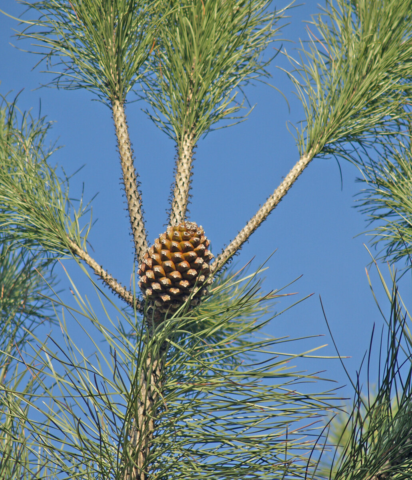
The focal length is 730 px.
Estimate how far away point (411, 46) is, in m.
1.064
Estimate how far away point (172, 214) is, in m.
0.935
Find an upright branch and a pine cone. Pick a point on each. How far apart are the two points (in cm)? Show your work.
Upright branch: at (130, 180), depth ≈ 92.9 cm
Pine cone: at (176, 268), depth ≈ 80.9 cm
Gap across the image ≈ 12.5 cm
Depth gap = 92.9 − 80.9 = 12.0 cm
Total distance = √(gap across the image² + depth gap²) = √(12.5² + 12.0²) = 17.3 cm
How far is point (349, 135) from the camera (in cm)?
108.2
